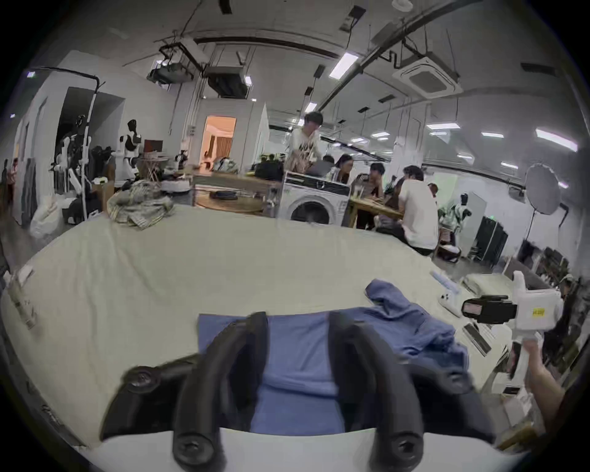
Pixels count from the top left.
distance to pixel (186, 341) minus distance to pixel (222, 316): -8 centimeters
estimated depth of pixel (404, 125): 508 centimeters
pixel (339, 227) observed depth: 117 centimeters
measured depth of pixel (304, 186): 139 centimeters
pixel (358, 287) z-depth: 53 centimeters
